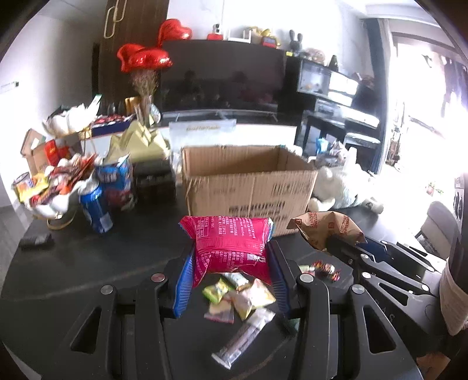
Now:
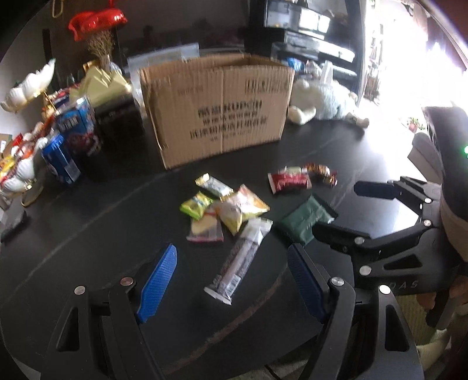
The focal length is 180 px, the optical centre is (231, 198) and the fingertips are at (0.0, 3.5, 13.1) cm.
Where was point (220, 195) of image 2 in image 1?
[237, 285]
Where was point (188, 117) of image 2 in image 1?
[220, 212]
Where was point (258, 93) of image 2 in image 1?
[282, 195]
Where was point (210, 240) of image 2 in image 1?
[222, 321]
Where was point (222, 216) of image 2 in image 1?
[236, 304]
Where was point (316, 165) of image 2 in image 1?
[323, 263]
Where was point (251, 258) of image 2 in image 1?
[252, 339]
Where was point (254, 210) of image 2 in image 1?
[262, 302]
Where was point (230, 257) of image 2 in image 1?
[236, 336]
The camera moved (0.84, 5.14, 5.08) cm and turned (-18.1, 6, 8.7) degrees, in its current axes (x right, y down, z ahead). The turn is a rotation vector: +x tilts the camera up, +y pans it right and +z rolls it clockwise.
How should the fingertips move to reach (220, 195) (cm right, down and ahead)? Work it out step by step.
Same point in image 1: (237, 285)
Lens distortion: too large to triangulate
Depth by eye ≈ 24.2 cm
Right of the camera = (x - centre x) · depth / focal length = (220 - 231) · 24.2 / 180 = -1.5 cm
Down from the camera = (y - centre y) · depth / focal length = (195 - 198) · 24.2 / 180 = -0.4 cm
From the fingertips = (right, down, depth) - fingertips = (-1.5, -0.4, 24.2) - (0.0, 3.5, 13.1) = (-1.5, -3.9, 11.1) cm
Between the fingers? no
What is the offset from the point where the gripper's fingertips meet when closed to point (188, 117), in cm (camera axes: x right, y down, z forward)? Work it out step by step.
Same point in image 1: (220, 212)
Lens distortion: too large to triangulate
Depth by eye ≈ 22.4 cm
Right of the camera ≈ -5.9 cm
Down from the camera ≈ -11.2 cm
From the fingertips = (right, down, depth) - fingertips = (-5.9, -11.2, 22.4) - (0.0, 3.5, 13.1) = (-5.9, -14.7, 9.3) cm
Between the fingers? no
